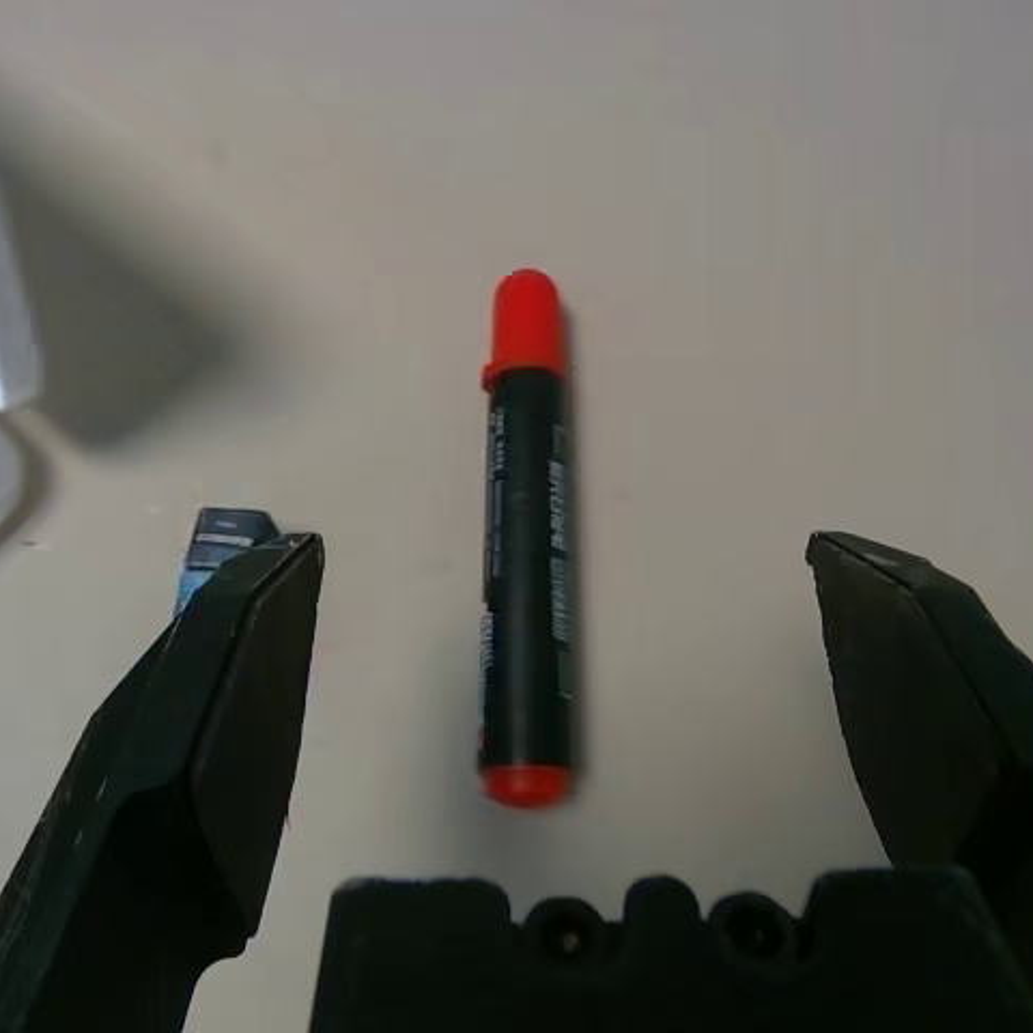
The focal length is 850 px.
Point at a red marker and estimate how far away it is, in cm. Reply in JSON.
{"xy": [528, 541], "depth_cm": 17.7}
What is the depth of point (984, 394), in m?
0.206
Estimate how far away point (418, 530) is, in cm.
19.4
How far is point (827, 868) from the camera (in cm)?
16.1
